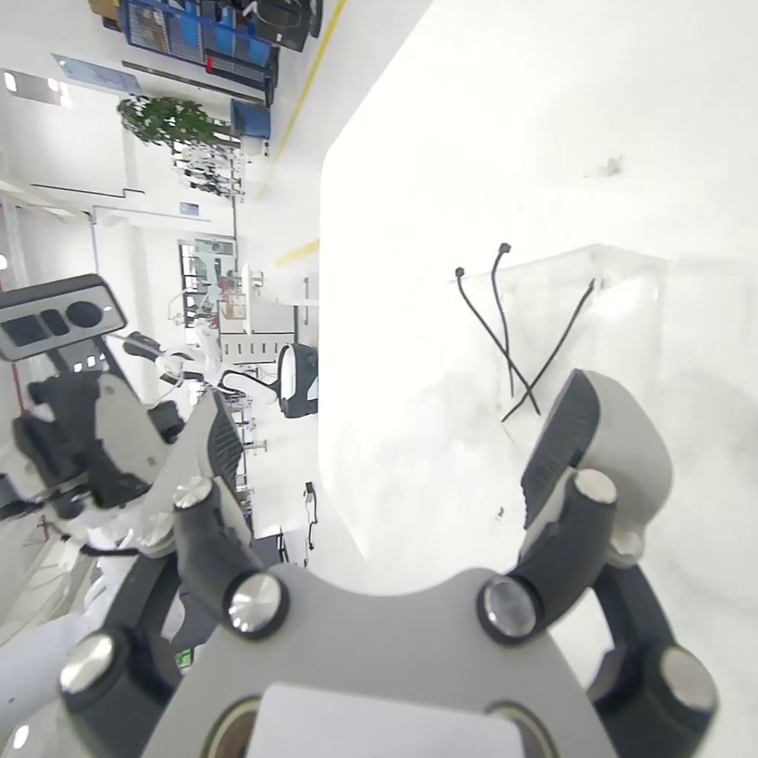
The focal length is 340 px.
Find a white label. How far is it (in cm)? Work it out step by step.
Position in the image: (312, 737)
Endpoints: (252, 736), (518, 736)
Size in the image = 518 - 252 = 266 px
Real size ≈ 3.5 cm
Distance = focal length × real size / size in the image = 340 × 3.5 / 266 = 4.5 cm
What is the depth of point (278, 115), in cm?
402.1
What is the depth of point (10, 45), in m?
3.194
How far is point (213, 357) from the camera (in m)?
2.664
